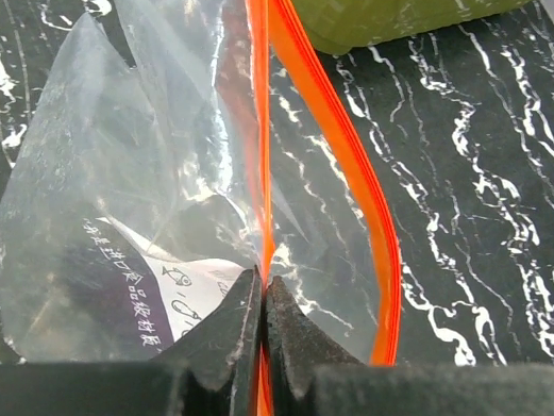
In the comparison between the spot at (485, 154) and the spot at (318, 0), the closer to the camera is the spot at (318, 0).
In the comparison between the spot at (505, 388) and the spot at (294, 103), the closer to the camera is the spot at (505, 388).
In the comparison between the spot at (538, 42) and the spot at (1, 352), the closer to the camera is the spot at (1, 352).
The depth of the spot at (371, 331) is 15.8 inches.
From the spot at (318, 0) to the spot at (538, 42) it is 13.6 inches.
